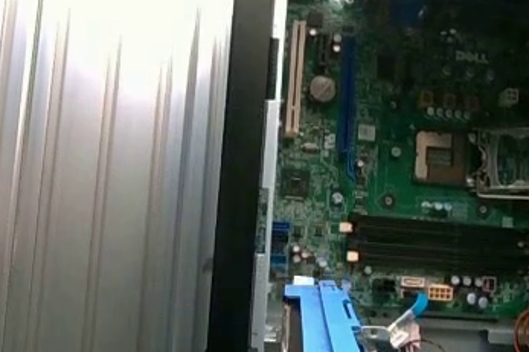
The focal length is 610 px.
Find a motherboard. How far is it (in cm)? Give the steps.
Location: (421, 159)
Endpoints: (412, 293), (434, 18)
Size in the image = √((434 − 412)² + (293 − 18)²) = 276 px
Physical size ≈ 21.7 cm
Depth = focal length × physical size ÷ size in the image = 610 × 21.7 ÷ 276 = 48.0 cm
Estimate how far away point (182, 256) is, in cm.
45.2
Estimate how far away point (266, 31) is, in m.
0.293
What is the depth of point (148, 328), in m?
0.444
